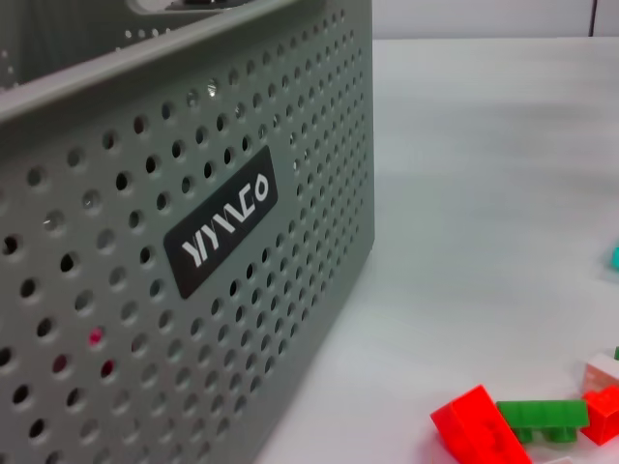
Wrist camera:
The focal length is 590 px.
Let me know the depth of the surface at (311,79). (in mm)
219 mm

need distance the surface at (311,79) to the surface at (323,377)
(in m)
0.129 m

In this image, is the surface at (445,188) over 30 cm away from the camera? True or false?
true

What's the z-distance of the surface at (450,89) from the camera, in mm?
596 mm

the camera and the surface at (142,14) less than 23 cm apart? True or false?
false

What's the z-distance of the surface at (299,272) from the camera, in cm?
22.8 cm

